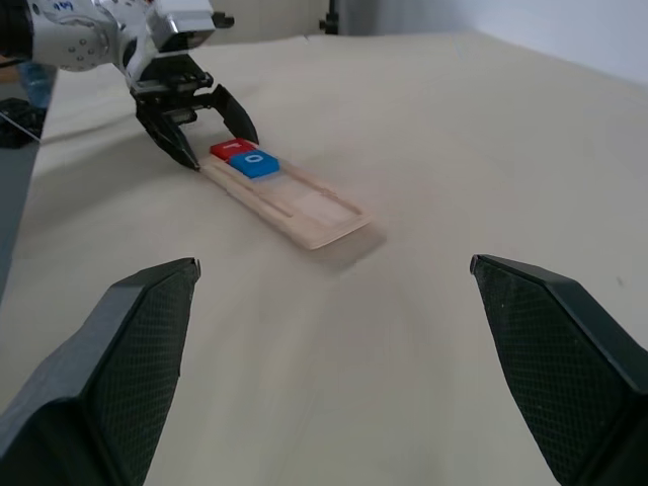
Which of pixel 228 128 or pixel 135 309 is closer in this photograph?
pixel 135 309

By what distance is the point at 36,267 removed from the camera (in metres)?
0.249

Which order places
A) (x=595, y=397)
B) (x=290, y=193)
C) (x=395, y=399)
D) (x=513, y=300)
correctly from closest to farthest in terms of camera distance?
(x=595, y=397)
(x=513, y=300)
(x=395, y=399)
(x=290, y=193)

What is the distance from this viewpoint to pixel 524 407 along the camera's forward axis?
0.263 feet

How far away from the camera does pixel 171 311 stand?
0.277 feet

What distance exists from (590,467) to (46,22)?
0.425 meters

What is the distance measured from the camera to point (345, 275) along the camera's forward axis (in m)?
0.238

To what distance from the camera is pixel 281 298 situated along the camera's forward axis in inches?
8.79

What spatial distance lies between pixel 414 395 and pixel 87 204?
27.5cm

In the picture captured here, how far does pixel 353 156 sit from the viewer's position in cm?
36.5

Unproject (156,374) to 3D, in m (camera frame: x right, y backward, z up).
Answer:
(-0.030, -0.073, -0.024)

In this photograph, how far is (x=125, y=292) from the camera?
0.073m

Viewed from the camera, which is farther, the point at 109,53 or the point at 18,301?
the point at 109,53

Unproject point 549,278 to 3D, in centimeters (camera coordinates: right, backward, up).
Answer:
(4.5, -7.7, -0.7)

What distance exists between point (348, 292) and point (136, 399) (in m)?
0.168

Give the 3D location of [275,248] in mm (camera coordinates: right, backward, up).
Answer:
(-28, -258, -4)

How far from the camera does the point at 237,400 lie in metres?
0.174

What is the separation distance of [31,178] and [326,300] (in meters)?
0.293

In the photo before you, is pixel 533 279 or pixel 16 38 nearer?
pixel 533 279

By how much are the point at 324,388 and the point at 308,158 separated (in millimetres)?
231

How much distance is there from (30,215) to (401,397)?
293 millimetres

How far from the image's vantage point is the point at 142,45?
1.025ft

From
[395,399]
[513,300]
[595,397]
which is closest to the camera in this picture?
[595,397]
